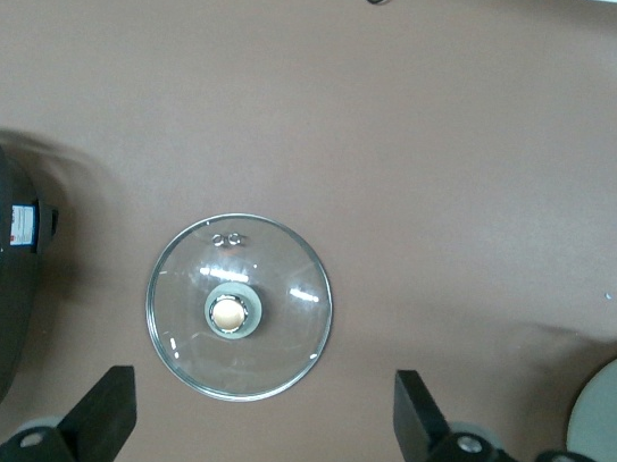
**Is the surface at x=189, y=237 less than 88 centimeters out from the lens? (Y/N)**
Y

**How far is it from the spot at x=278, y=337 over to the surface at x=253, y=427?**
It comes to 12.1 centimeters.

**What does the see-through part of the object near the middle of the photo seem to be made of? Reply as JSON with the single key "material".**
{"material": "glass"}

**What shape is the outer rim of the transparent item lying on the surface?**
Round, like a circle

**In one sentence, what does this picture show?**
A clear pot lid with a central knob lies on a plain beige-brown surface, with two dark gripper fingers at the bottom and parts of a dark object on the left and a pale one at the lower right.

